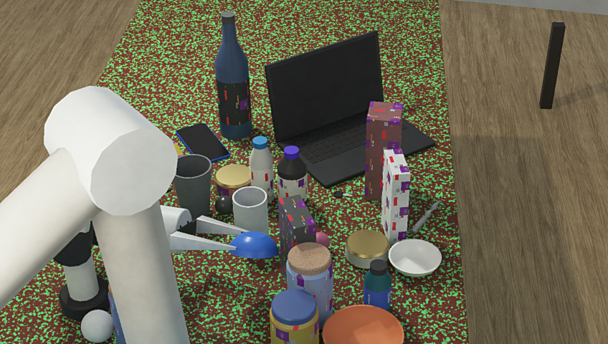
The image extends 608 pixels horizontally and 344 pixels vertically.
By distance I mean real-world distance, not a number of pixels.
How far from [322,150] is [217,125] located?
28.0cm

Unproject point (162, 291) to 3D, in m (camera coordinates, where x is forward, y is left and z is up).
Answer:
(1.124, 0.178, -0.150)

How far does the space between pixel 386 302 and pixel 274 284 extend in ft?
0.73

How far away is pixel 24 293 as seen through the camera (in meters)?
1.67

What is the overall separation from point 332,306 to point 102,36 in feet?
8.71

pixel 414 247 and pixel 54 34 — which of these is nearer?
pixel 414 247

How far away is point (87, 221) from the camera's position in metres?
1.00

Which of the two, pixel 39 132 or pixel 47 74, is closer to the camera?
pixel 39 132

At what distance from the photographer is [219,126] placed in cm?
213.0

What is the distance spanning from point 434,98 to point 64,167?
1.39 metres

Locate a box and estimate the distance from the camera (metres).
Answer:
[395,196], 1.689 metres

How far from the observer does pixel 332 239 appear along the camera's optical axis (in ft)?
5.85

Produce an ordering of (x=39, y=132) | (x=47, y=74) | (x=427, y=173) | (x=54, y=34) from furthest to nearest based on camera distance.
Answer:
(x=54, y=34) → (x=47, y=74) → (x=39, y=132) → (x=427, y=173)

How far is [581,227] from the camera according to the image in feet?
9.19

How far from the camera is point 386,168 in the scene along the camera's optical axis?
1.72 meters

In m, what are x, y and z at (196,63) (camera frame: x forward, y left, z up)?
(2.384, 0.285, 0.289)

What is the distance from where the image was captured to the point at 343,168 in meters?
1.96

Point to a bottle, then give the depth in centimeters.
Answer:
(262, 167), 182.7 centimeters

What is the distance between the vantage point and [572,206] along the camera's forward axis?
2.89 meters
